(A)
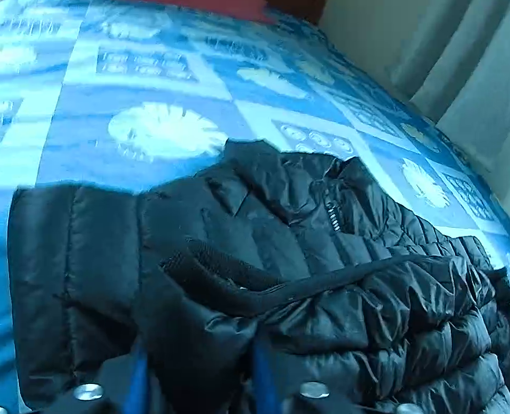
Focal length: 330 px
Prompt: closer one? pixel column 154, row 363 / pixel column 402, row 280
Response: pixel column 154, row 363

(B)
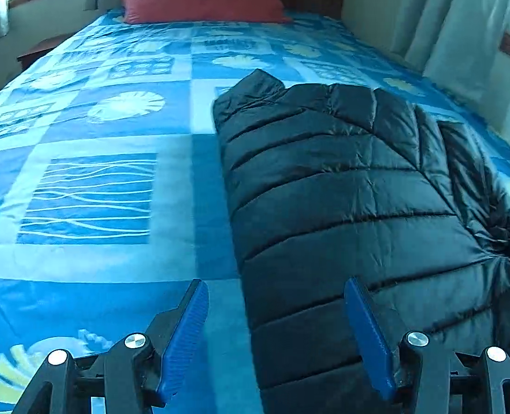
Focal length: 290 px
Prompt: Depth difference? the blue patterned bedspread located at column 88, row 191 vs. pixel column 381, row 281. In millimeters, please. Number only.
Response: 147

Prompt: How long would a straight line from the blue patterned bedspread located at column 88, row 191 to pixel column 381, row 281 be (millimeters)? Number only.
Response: 302

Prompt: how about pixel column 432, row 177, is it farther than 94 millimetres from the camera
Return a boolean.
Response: true

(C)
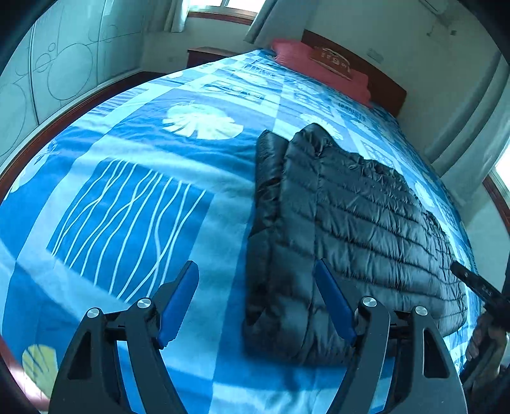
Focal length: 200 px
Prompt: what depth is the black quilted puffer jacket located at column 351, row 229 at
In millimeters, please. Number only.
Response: 175

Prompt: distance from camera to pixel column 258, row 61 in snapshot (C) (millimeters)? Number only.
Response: 894

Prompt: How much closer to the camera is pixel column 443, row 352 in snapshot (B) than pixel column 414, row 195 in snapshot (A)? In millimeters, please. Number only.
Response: 456

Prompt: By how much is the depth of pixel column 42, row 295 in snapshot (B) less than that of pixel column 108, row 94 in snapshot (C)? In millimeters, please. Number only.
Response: 1024

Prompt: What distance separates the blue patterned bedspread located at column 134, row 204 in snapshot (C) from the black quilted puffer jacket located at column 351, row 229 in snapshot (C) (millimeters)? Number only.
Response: 217

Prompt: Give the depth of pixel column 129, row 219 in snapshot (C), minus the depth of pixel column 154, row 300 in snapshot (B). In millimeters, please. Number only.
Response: -56

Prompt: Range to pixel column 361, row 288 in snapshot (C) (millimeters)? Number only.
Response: 147

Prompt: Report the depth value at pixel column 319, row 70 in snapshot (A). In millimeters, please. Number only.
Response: 888

